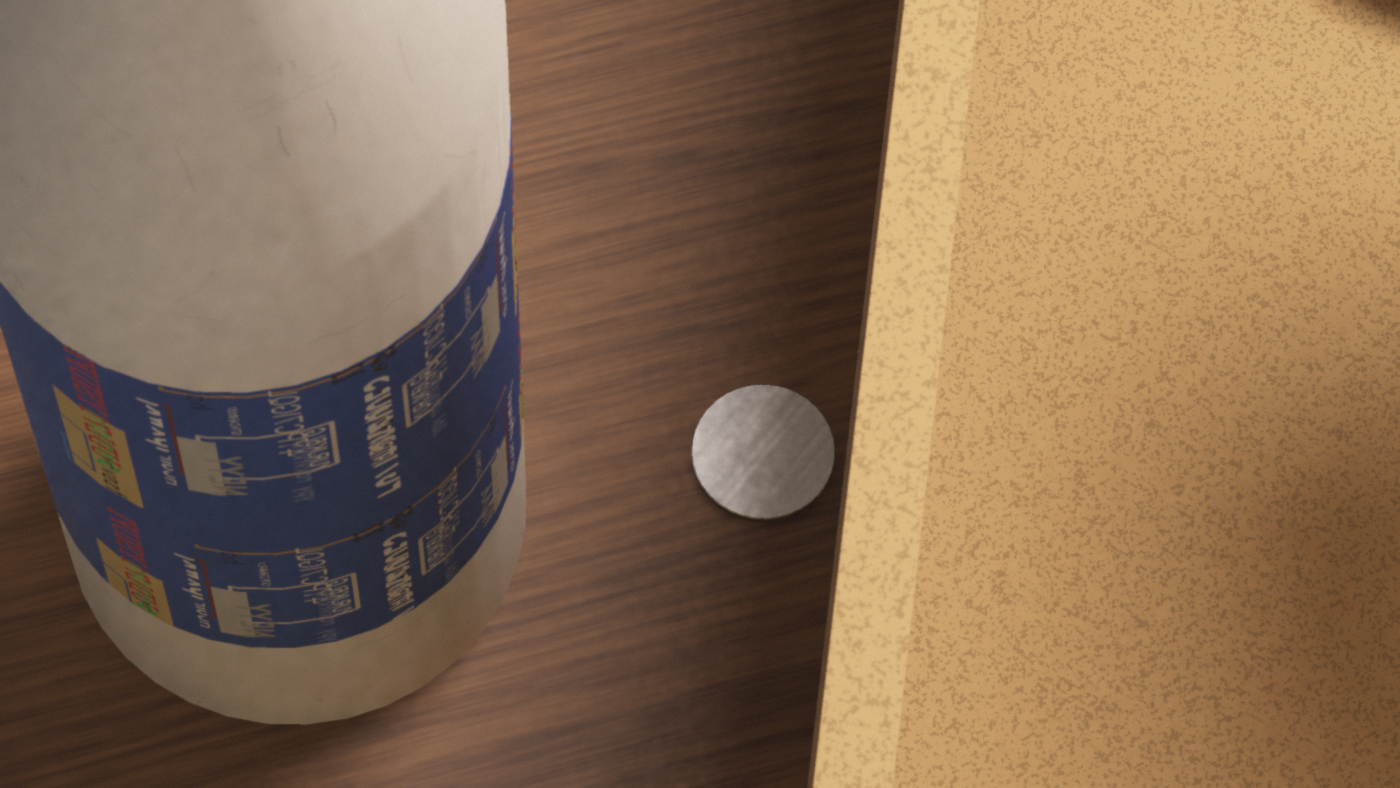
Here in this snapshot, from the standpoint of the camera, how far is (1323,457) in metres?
0.830

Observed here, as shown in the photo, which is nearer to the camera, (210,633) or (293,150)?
(293,150)

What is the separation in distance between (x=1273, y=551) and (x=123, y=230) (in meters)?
0.258

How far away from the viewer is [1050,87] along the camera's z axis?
33.59 inches

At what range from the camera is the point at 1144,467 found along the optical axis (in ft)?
2.718

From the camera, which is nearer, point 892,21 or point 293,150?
point 293,150

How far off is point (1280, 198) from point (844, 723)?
0.236 meters

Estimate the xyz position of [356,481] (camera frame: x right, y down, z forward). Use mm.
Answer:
(-49, 13, 715)

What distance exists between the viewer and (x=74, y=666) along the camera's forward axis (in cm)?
81.6

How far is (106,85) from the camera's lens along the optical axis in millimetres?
617

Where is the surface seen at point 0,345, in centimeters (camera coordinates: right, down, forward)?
(-11.7, -0.8, 83.6)

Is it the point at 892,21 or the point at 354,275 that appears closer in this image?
the point at 354,275

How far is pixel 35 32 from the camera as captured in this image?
0.619m

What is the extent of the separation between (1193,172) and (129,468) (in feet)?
0.721

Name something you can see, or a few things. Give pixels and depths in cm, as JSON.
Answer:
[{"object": "coin", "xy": [763, 453], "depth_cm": 82.9}]

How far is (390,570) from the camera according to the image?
75.7cm

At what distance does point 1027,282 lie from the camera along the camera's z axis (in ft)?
2.756

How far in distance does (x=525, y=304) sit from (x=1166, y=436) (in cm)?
11.0
